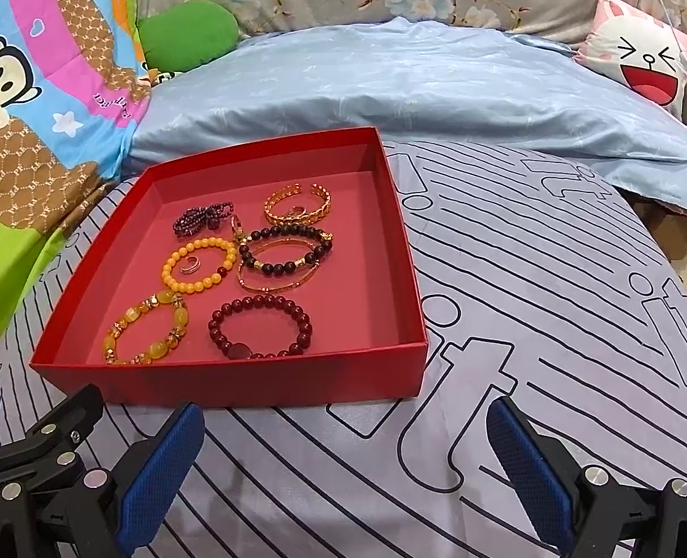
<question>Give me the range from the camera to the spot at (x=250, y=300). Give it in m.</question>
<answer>0.223 m.</answer>
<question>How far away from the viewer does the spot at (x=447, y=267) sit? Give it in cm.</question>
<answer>It's roughly 23.4 cm from the lens.</answer>
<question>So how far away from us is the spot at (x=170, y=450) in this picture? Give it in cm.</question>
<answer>7.6 cm.</answer>
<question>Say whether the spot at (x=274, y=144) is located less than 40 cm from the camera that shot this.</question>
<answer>yep</answer>
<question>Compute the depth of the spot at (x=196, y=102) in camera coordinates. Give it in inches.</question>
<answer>I'd say 20.1 in.</answer>
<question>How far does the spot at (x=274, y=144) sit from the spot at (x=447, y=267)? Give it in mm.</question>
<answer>I'd say 197 mm.</answer>
